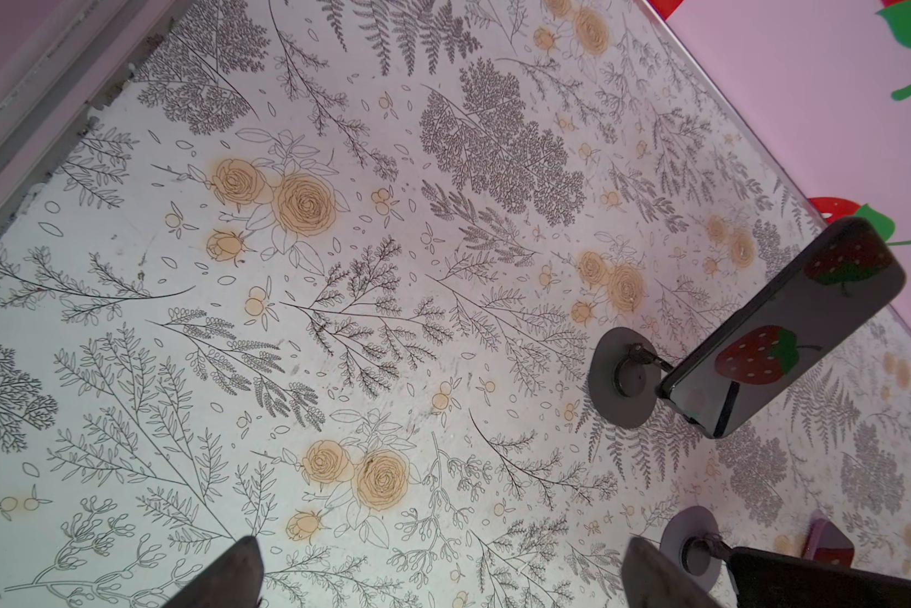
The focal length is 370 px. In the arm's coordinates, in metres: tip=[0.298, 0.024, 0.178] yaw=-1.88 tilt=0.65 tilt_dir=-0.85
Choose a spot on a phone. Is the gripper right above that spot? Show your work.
Phone: pixel (845, 276)
Going straight down, the gripper lands at: (359, 441)
Gap right in the picture ~ 0.273 m
Gap up in the picture ~ 0.097 m
Picture right, in the arm's axes = (cos(yaw), sin(yaw)) = (cos(-1.88), sin(-1.88)) = (-0.304, -0.953)
Picture up, in the arm's axes = (-sin(yaw), cos(yaw)) = (0.953, -0.304)
Move = gap right * picture right + gap up * picture up = 0.273 * (-0.304, -0.953) + 0.097 * (0.953, -0.304) = (0.009, -0.290) m
Goal = tip + move = (0.298, 0.024) + (0.009, -0.290) = (0.307, -0.266) m
Distance to move = sqrt(0.009**2 + (-0.290)**2) = 0.290 m
Lined up (within 0.02 m)? 0.290 >= 0.02, so no
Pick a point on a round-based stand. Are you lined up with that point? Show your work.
Round-based stand: pixel (622, 381)
Going straight down, the gripper lands at: (359, 441)
Gap right in the picture ~ 0.220 m
Gap up in the picture ~ 0.035 m
Picture right, in the arm's axes = (cos(yaw), sin(yaw)) = (cos(-1.88), sin(-1.88)) = (-0.304, -0.953)
Picture up, in the arm's axes = (-sin(yaw), cos(yaw)) = (0.953, -0.304)
Move = gap right * picture right + gap up * picture up = 0.220 * (-0.304, -0.953) + 0.035 * (0.953, -0.304) = (-0.034, -0.220) m
Goal = tip + move = (0.298, 0.024) + (-0.034, -0.220) = (0.264, -0.196) m
Distance to move = sqrt((-0.034)**2 + (-0.220)**2) = 0.223 m
Lined up (within 0.02 m)? 0.223 >= 0.02, so no
